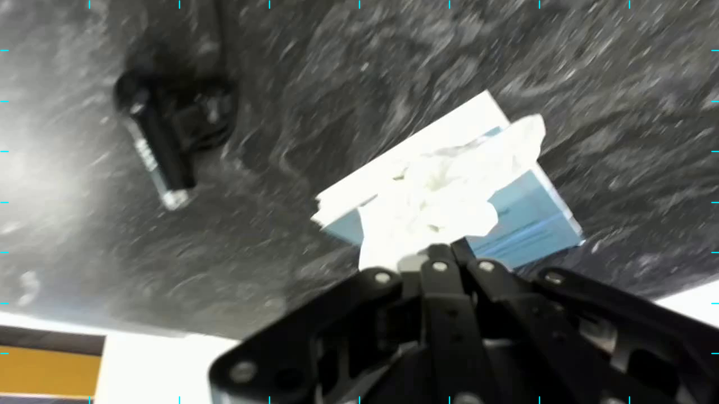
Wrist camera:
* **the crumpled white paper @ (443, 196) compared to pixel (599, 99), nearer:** The crumpled white paper @ (443, 196)
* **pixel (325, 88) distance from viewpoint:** 24.6 cm
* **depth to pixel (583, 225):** 45.4 cm
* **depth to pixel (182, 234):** 33.8 cm
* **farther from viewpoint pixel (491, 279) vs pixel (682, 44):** Pixel (682, 44)
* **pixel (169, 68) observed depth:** 21.7 cm
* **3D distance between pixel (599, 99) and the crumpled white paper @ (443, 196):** 21.2 cm
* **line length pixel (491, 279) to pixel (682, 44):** 25.5 cm
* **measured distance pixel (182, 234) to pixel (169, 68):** 16.2 cm
